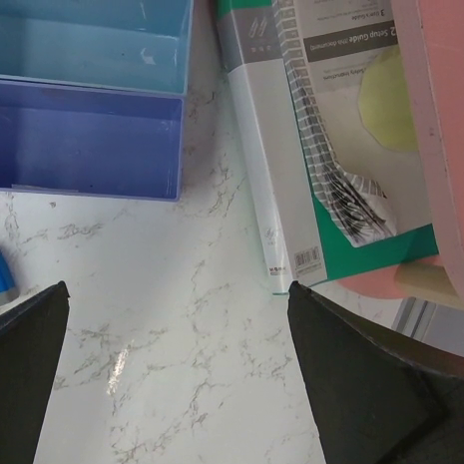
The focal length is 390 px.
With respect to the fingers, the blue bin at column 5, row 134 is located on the left.
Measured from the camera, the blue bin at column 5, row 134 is 12.9 inches away.
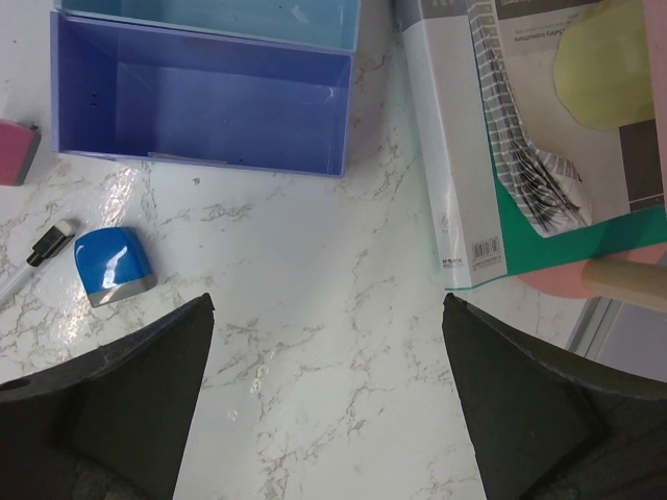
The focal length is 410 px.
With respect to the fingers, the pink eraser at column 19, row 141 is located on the left.
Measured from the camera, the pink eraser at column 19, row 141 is 10.7 inches away.
